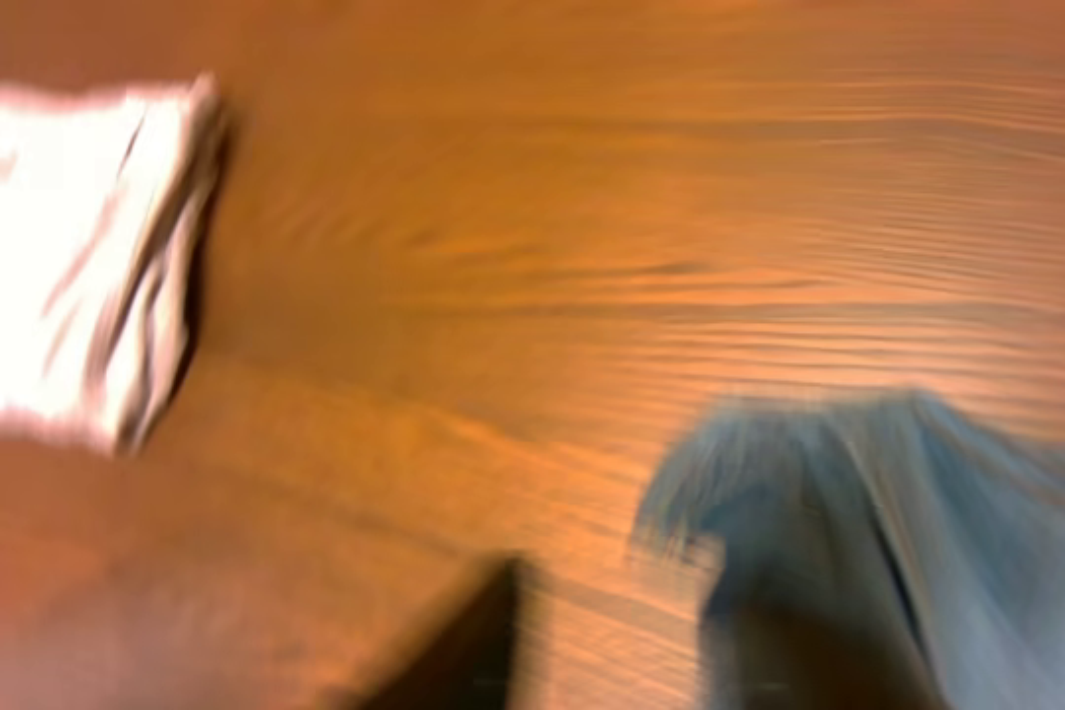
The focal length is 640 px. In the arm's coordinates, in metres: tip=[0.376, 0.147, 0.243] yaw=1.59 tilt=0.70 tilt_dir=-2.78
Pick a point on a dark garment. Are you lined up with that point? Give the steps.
Dark garment: at (1032, 572)
Spot straight below the gripper: (760, 526)
Offset right in the image ≈ 0.121 m
Offset up in the image ≈ -0.018 m
Image right, in the arm's axes = (cos(yaw), sin(yaw)) = (cos(1.59), sin(1.59)) = (-0.019, 1.000)
Image up, in the arm's axes = (-sin(yaw), cos(yaw)) = (-1.000, -0.019)
Move = offset right * image right + offset up * image up = 0.121 * (-0.019, 1.000) + (-0.018) * (-1.000, -0.019) = (0.016, 0.121) m
Target = tip + move = (0.376, 0.147) + (0.016, 0.121) = (0.392, 0.268) m
Distance to move = sqrt(0.016^2 + 0.121^2) = 0.122 m
Lined up (within 0.02 m)? 0.122 >= 0.02, so no
